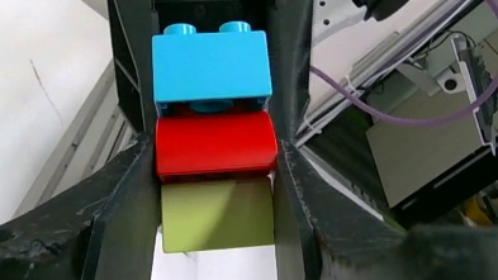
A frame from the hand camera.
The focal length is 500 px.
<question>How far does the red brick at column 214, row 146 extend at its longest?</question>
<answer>3.3 centimetres.</answer>
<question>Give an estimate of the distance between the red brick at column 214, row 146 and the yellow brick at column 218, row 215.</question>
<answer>2.1 centimetres.</answer>
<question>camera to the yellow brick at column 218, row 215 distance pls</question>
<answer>14.0 centimetres.</answer>
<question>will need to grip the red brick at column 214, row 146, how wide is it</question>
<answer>1.8 centimetres.</answer>
